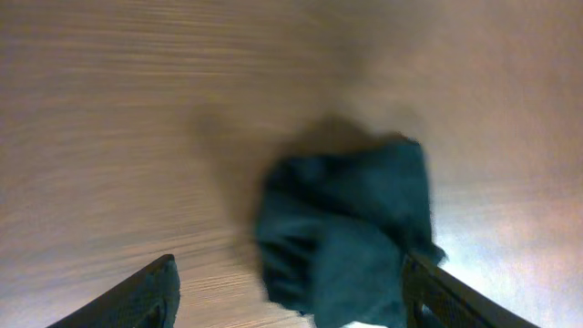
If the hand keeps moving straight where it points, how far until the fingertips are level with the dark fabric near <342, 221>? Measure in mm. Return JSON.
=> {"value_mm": 128}
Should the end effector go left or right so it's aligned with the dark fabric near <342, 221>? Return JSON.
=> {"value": "right"}
